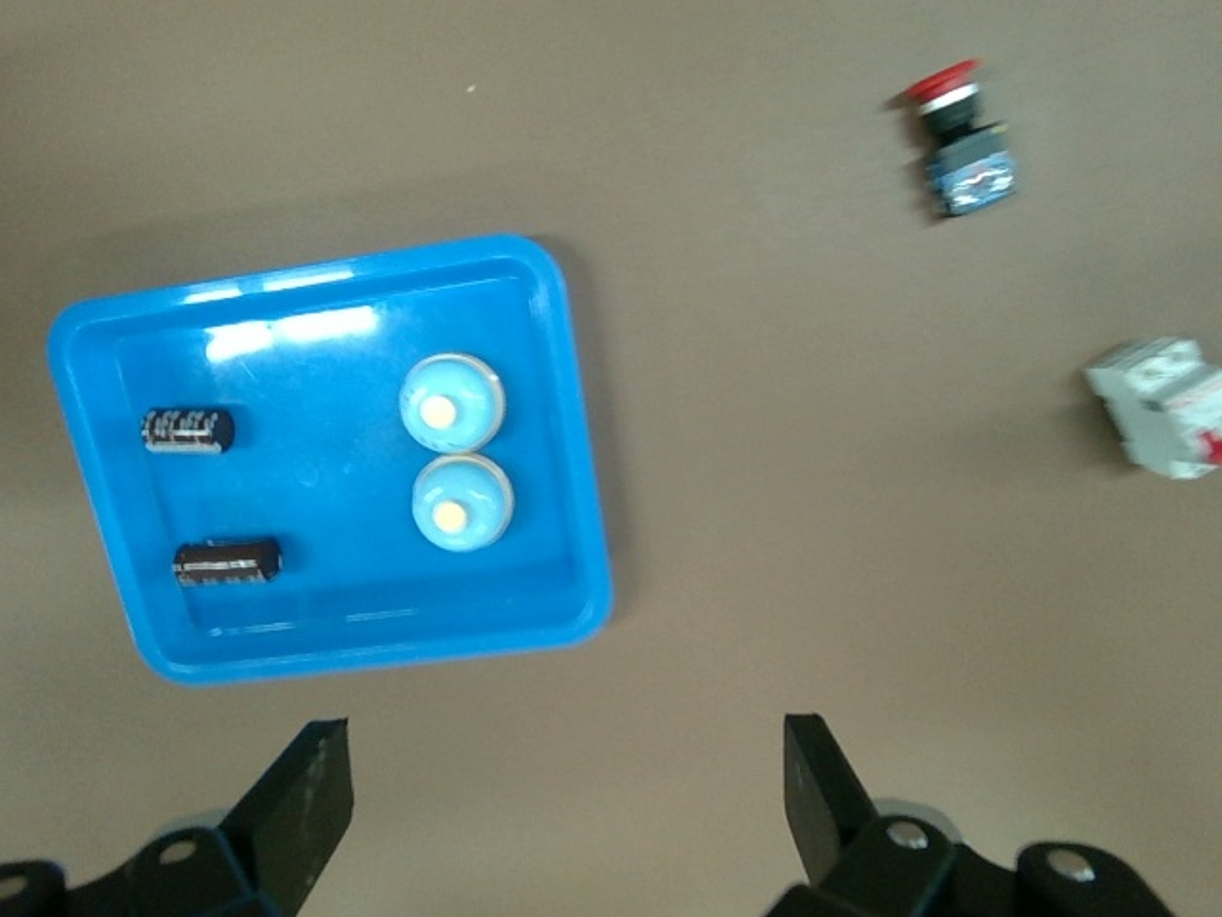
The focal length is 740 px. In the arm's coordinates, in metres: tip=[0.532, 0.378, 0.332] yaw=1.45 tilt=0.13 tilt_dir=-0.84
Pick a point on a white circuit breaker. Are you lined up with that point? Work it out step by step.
White circuit breaker: at (1156, 383)
Going straight down, the gripper lands at: (636, 444)
Offset right in the picture ≈ 0.298 m
Offset up in the picture ≈ 0.045 m
Picture right, in the arm's axes = (cos(yaw), sin(yaw)) = (cos(1.45), sin(1.45)) = (0.121, 0.993)
Picture up, in the arm's axes = (-sin(yaw), cos(yaw)) = (-0.993, 0.121)
Move = offset right * picture right + offset up * picture up = 0.298 * (0.121, 0.993) + 0.045 * (-0.993, 0.121) = (-0.009, 0.301) m
New position = tip + move = (0.532, 0.378) + (-0.009, 0.301) = (0.523, 0.679) m
Distance to move = sqrt((-0.009)^2 + 0.301^2) = 0.301 m
Lined up (within 0.02 m)? 0.301 >= 0.02, so no
